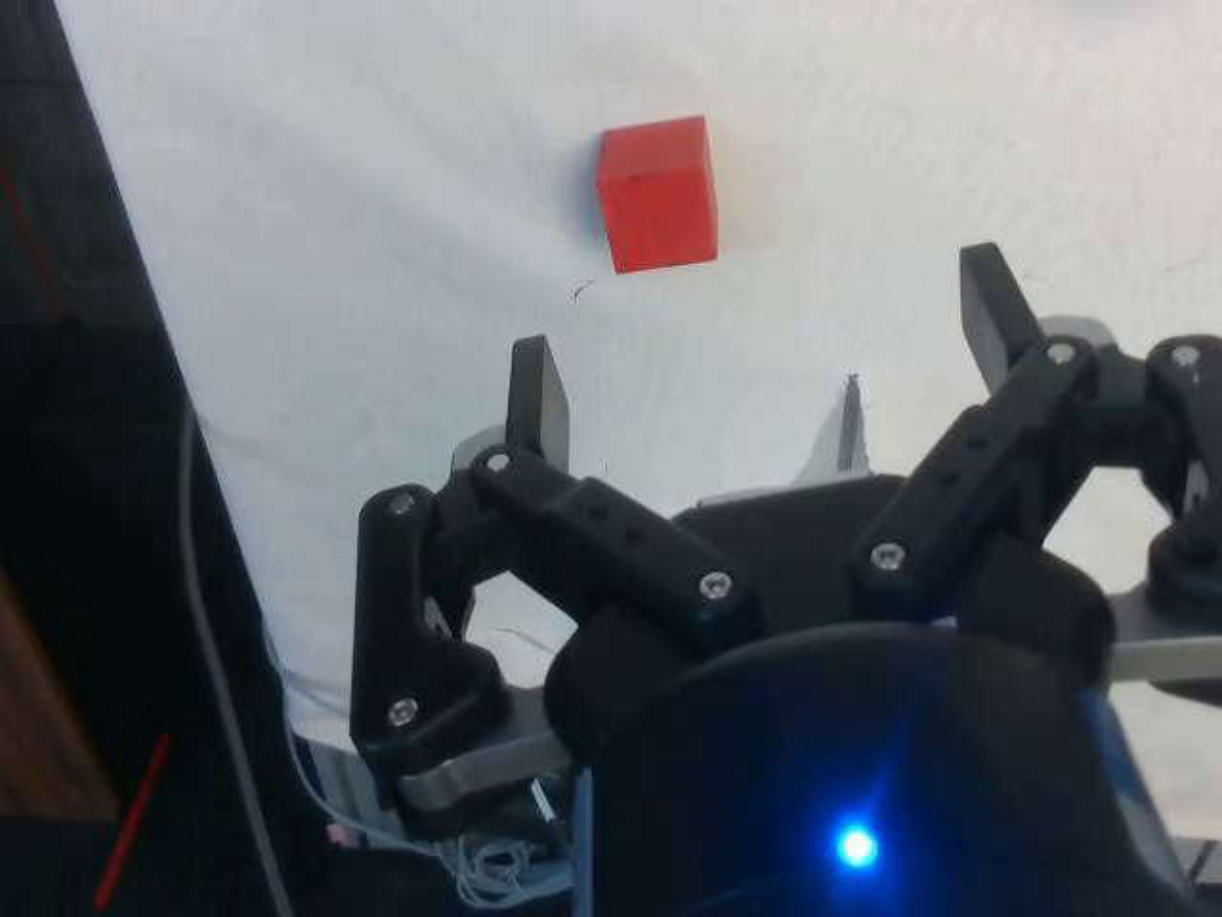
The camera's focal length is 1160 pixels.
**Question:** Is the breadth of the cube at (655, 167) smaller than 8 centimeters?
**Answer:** Yes.

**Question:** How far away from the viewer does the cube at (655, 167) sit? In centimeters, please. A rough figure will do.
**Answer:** Approx. 52 centimeters.

